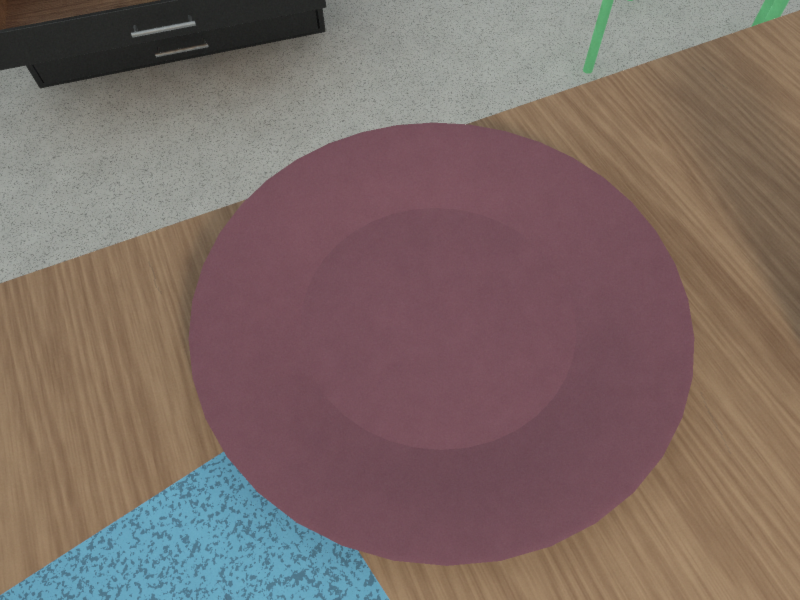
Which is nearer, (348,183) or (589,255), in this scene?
(589,255)

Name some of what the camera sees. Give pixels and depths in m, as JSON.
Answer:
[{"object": "plate", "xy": [441, 343], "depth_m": 0.339}]

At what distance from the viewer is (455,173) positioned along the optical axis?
390 mm

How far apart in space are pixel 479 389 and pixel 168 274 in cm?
18.9

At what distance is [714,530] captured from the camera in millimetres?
292

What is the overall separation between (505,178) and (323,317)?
0.140m

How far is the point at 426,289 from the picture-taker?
1.168 feet

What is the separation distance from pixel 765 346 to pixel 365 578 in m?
0.239

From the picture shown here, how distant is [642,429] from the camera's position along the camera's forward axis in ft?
0.982

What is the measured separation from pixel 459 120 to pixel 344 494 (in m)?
1.580

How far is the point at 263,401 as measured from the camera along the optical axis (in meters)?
0.314

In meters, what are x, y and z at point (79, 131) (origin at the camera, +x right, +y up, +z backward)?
(-0.877, 0.461, -1.745)

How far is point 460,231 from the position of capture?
0.376m

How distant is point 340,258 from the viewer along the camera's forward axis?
368 mm

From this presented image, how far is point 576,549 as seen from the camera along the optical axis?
289 millimetres

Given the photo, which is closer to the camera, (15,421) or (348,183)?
(15,421)

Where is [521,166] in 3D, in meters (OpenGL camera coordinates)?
(0.074, 0.081, -0.387)

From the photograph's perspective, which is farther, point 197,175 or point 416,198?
point 197,175
